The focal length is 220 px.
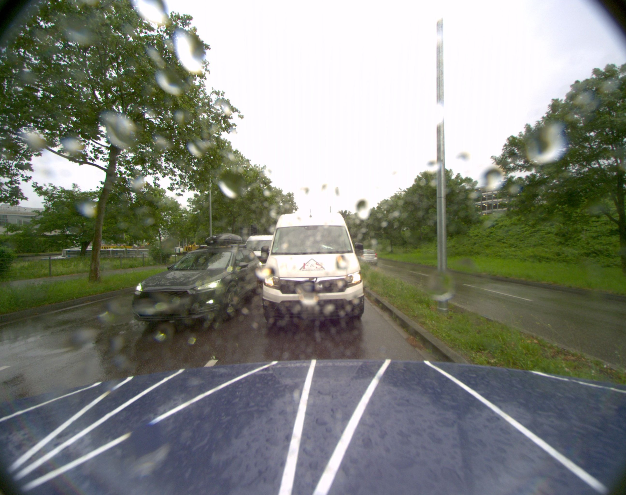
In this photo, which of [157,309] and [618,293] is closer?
[157,309]

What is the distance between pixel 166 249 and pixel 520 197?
32.0 meters

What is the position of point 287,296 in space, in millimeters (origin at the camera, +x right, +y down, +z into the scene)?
(-461, 806, 3781)

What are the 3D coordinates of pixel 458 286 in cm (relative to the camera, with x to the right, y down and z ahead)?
(655, 166, 1000)

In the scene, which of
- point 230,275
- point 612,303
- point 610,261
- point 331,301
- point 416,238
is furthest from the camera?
point 416,238

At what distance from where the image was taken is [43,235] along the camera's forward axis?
72.3ft

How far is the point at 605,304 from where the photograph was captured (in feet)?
23.5

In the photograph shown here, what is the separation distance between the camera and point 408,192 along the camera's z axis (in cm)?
2385

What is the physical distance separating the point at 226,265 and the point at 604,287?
43.2ft

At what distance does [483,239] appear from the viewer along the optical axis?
26.9 m

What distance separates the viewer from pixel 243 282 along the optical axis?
5.85 m

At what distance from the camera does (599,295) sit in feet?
24.9

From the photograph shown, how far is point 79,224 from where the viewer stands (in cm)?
2196

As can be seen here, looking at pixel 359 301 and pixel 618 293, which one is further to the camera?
pixel 618 293

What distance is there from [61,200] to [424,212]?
3782 centimetres

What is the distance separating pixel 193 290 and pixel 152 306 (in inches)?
32.1

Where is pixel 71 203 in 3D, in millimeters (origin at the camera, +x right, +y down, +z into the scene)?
(-25879, -4947, 23398)

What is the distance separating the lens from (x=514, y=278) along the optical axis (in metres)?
11.0

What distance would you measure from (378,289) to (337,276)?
12.4 ft

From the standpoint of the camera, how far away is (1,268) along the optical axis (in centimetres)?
1255

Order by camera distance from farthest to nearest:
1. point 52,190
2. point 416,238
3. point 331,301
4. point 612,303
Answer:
point 416,238 > point 52,190 > point 612,303 > point 331,301

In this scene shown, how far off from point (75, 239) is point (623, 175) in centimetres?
4199

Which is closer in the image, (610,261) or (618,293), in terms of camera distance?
(618,293)
